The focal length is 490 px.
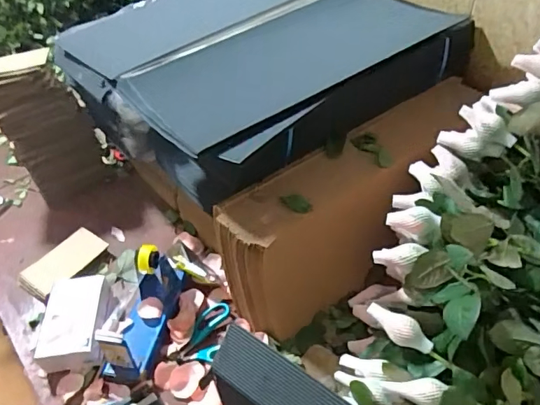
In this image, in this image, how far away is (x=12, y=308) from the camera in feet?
2.807

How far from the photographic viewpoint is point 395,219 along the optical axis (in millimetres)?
639

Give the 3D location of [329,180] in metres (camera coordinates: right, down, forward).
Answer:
(0.089, -0.033, 0.737)

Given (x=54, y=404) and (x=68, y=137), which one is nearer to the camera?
(x=54, y=404)

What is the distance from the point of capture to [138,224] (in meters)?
1.002

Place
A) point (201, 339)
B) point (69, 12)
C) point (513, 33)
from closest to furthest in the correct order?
point (201, 339), point (513, 33), point (69, 12)

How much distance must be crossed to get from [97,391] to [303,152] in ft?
1.571

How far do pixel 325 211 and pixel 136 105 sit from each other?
1.075 feet

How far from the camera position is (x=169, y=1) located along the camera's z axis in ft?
3.536

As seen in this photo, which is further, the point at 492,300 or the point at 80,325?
the point at 80,325

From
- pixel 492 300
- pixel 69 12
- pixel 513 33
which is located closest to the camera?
pixel 492 300

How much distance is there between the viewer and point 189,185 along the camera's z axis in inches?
32.24

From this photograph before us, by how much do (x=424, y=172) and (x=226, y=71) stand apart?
40.4 cm

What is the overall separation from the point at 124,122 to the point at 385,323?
553mm

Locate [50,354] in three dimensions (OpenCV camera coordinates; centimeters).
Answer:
(-32.6, 22.7, 70.9)

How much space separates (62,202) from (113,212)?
0.120 m

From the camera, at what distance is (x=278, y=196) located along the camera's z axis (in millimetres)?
718

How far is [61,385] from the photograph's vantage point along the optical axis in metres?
0.728

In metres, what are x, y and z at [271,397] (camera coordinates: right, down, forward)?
(0.002, 0.204, 0.502)

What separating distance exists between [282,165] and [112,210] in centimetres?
47.2

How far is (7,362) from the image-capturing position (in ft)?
6.048

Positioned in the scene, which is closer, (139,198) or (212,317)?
(212,317)

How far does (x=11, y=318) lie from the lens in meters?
0.833
